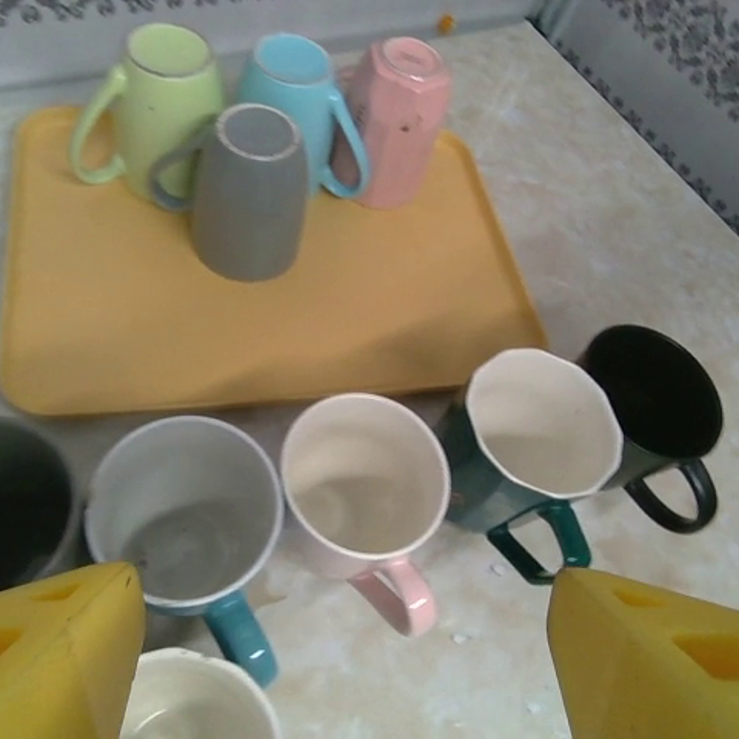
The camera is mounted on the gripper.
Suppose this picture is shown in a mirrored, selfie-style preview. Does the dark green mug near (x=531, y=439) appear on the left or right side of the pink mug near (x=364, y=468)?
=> left
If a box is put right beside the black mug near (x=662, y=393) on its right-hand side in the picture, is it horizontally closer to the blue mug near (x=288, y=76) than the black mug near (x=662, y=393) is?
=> no
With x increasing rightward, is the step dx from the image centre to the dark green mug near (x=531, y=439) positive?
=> yes
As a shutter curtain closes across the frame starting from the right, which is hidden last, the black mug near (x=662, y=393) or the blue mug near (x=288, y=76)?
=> the blue mug
